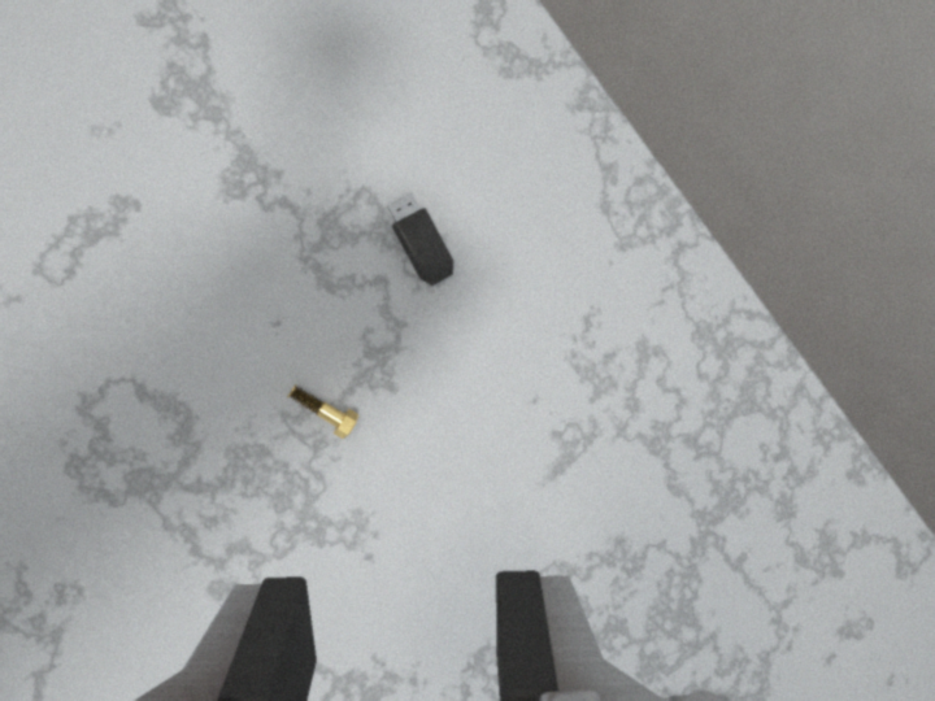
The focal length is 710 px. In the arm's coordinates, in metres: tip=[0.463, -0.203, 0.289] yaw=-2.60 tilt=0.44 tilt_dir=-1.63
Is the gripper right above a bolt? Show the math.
Bolt: at (326, 412)
Going straight down, the gripper lands at: (315, 426)
Error right in the image ~ 0.005 m
Error up in the image ~ 0.008 m
Image right, in the arm's axes = (cos(yaw), sin(yaw)) = (cos(-2.60), sin(-2.60)) = (-0.857, -0.516)
Image up, in the arm's axes = (-sin(yaw), cos(yaw)) = (0.516, -0.857)
Move = error right * image right + error up * image up = 0.005 * (-0.857, -0.516) + 0.008 * (0.516, -0.857) = (0.000, -0.009) m
Goal = tip + move = (0.463, -0.203) + (0.000, -0.009) = (0.463, -0.212) m
Distance to move = sqrt(0.000**2 + (-0.009)**2) = 0.009 m
Lined up (within 0.02 m)? 0.009 < 0.02, so yes
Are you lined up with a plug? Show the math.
Plug: at (421, 240)
Going straight down, the gripper lands at: (315, 426)
Error right in the image ~ 0.053 m
Error up in the image ~ 0.090 m
Image right, in the arm's axes = (cos(yaw), sin(yaw)) = (cos(-2.60), sin(-2.60)) = (-0.857, -0.516)
Image up, in the arm's axes = (-sin(yaw), cos(yaw)) = (0.516, -0.857)
Move = error right * image right + error up * image up = 0.053 * (-0.857, -0.516) + 0.090 * (0.516, -0.857) = (0.001, -0.104) m
Goal = tip + move = (0.463, -0.203) + (0.001, -0.104) = (0.464, -0.307) m
Distance to move = sqrt(0.001**2 + (-0.104)**2) = 0.104 m
Lined up (within 0.02 m)? 0.104 >= 0.02, so no
